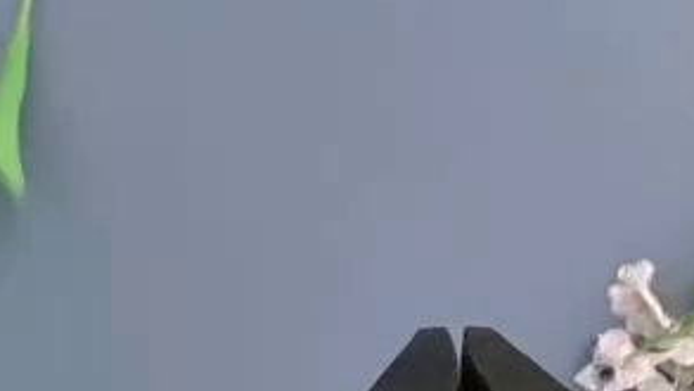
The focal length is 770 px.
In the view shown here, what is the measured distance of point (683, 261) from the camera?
1.288 feet

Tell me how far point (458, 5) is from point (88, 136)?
219mm

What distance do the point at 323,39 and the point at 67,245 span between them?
0.563 feet

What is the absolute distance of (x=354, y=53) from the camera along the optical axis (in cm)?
41.8

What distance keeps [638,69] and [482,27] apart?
0.098 m

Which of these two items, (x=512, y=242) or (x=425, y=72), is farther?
(x=425, y=72)

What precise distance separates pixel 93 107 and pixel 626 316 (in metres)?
0.277

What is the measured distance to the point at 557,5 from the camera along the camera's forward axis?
1.515ft

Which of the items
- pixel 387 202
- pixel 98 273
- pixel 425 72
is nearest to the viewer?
pixel 98 273

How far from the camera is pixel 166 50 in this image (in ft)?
1.304

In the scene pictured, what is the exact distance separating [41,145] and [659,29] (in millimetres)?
360

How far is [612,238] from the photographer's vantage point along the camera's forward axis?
39.1 cm

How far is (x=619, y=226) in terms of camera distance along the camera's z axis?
1.300ft

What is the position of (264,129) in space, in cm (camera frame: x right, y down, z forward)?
(-4.0, -3.2, 38.6)

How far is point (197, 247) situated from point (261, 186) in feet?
0.143

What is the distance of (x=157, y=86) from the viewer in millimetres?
387

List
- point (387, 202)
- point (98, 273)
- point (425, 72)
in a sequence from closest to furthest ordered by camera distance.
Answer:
1. point (98, 273)
2. point (387, 202)
3. point (425, 72)

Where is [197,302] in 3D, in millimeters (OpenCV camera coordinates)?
(-65, 47, 339)

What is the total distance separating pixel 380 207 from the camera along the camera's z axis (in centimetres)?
37.7

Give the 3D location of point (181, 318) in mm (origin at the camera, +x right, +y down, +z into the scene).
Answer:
(-71, 54, 334)

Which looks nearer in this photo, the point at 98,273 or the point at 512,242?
the point at 98,273

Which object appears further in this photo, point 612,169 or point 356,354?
point 612,169

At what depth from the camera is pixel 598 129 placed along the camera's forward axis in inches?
16.65
